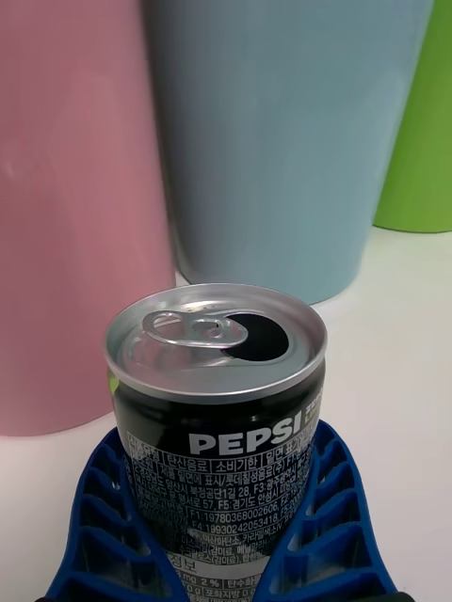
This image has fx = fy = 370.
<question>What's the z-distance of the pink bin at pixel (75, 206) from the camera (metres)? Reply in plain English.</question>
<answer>In this image, the depth of the pink bin at pixel (75, 206) is roughly 0.133 m.</answer>
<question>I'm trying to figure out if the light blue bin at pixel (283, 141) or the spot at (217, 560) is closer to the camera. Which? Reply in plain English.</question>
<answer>For the light blue bin at pixel (283, 141) versus the spot at (217, 560), closer to the camera is the spot at (217, 560).</answer>
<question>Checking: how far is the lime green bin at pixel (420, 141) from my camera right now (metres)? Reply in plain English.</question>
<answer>Seen from the camera, the lime green bin at pixel (420, 141) lies at a depth of 0.278 m.</answer>
